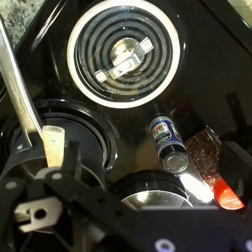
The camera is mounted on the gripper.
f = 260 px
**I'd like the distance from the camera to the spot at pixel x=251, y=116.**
51.8cm

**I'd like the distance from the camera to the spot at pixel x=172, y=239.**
7.3cm

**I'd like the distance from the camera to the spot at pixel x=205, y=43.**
42.8cm

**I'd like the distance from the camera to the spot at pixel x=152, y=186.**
56.8cm

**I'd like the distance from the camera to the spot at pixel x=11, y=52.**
29.0cm

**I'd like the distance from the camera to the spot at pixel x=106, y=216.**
8.3cm

